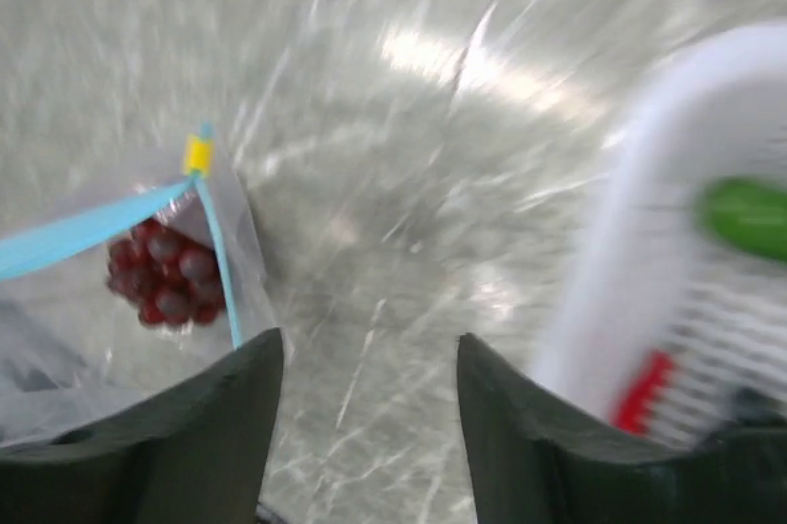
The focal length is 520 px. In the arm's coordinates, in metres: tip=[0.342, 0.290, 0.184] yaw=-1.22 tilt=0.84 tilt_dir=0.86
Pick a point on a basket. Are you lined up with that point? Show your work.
Basket: at (654, 287)
Where the gripper would land if lowered straight down: (521, 267)
Error right in the picture: about 0.069 m
Error up in the picture: about -0.004 m
Picture right, in the arm's axes = (cos(yaw), sin(yaw)) = (cos(-1.22), sin(-1.22)) = (0.344, -0.939)
Picture up, in the arm's axes = (-sin(yaw), cos(yaw)) = (0.939, 0.344)
Move = error right * picture right + error up * picture up = 0.069 * (0.344, -0.939) + (-0.004) * (0.939, 0.344) = (0.020, -0.066) m
Goal = tip + move = (0.342, 0.290) + (0.020, -0.066) = (0.362, 0.224) m
Length of the move = sqrt(0.020^2 + (-0.066)^2) = 0.069 m
Lined up (within 0.02 m)? 0.069 >= 0.02, so no
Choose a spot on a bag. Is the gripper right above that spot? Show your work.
Bag: at (99, 307)
Where the gripper would land if lowered straight down: (521, 267)
Error right in the picture: about -0.390 m
Error up in the picture: about -0.066 m
Picture right, in the arm's axes = (cos(yaw), sin(yaw)) = (cos(-1.22), sin(-1.22)) = (0.344, -0.939)
Picture up, in the arm's axes = (-sin(yaw), cos(yaw)) = (0.939, 0.344)
Move = error right * picture right + error up * picture up = -0.390 * (0.344, -0.939) + (-0.066) * (0.939, 0.344) = (-0.196, 0.344) m
Goal = tip + move = (0.342, 0.290) + (-0.196, 0.344) = (0.146, 0.634) m
Length of the move = sqrt((-0.196)^2 + 0.344^2) = 0.396 m
Lined up (within 0.02 m)? 0.396 >= 0.02, so no
